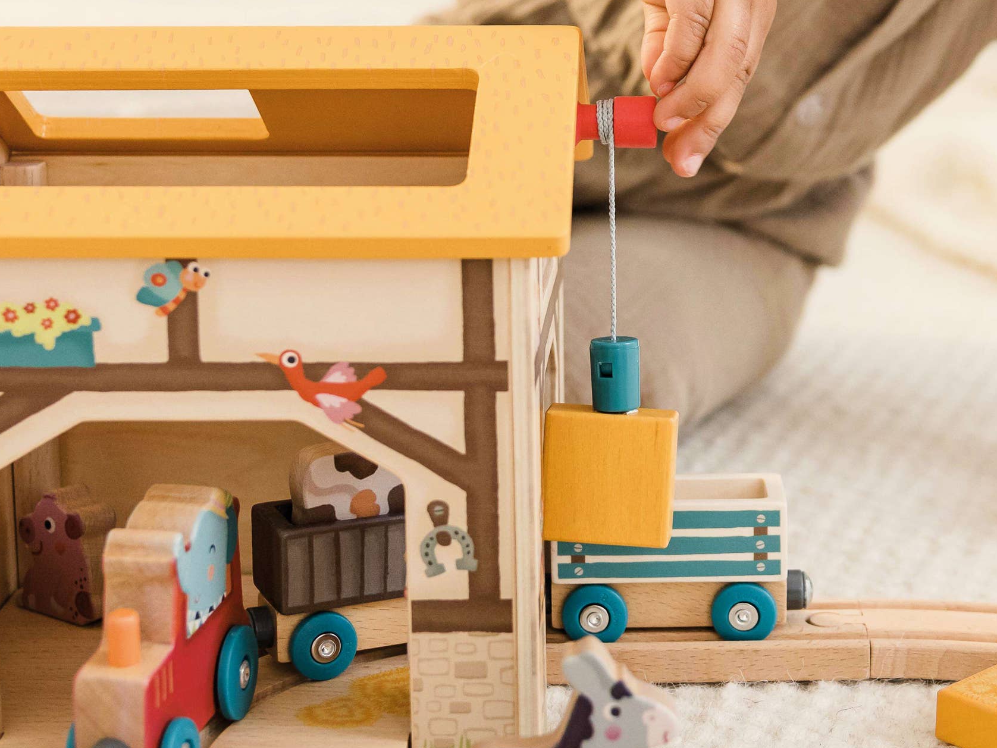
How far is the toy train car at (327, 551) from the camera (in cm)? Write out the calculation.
Edges: (354, 451), (355, 647)
True span ≈ 7.1 cm
Apparent span = √((355 − 354)² + (647 − 451)²) = 196 px
Focal length ≈ 1920 px
Depth = focal length × true span / apparent span = 1920 × 7.1 / 196 = 69.6 cm
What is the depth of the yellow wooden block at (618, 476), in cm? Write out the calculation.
Edges: (609, 413), (609, 544)
True span ≈ 4.4 cm
Apparent span = 544 − 413 = 131 px
Depth = focal length × true span / apparent span = 1920 × 4.4 / 131 = 64.5 cm
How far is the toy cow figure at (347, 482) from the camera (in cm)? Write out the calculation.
Edges: (290, 484), (402, 484)
True span ≈ 4.1 cm
Apparent span = 402 − 290 = 112 px
Depth = focal length × true span / apparent span = 1920 × 4.1 / 112 = 70.3 cm
